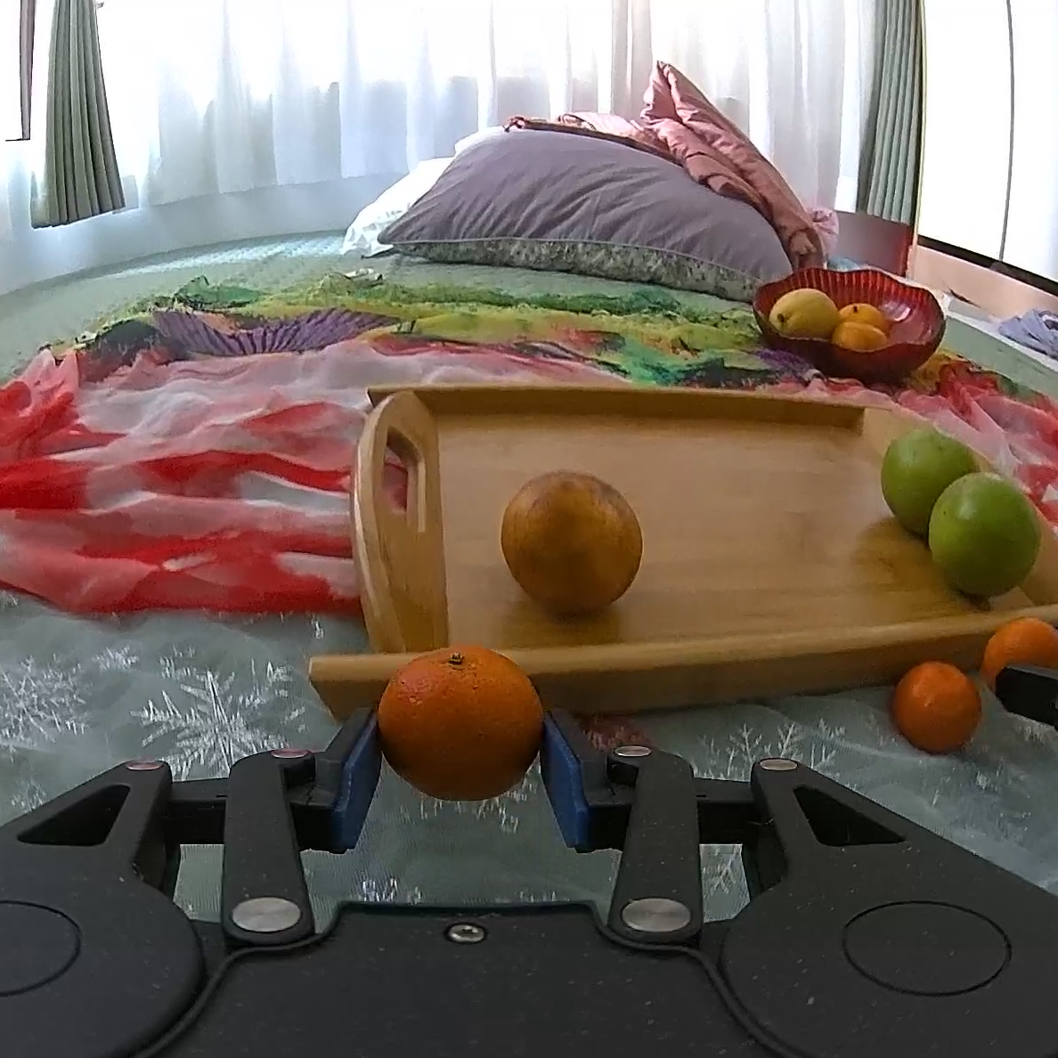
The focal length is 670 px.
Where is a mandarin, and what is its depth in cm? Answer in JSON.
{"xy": [460, 724], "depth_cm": 12.9}
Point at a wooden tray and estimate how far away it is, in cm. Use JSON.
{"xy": [736, 660], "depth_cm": 20.0}
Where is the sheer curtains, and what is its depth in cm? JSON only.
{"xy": [380, 99], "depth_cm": 135.2}
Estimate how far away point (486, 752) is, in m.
0.13
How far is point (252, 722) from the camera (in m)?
0.20
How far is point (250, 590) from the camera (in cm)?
25.3
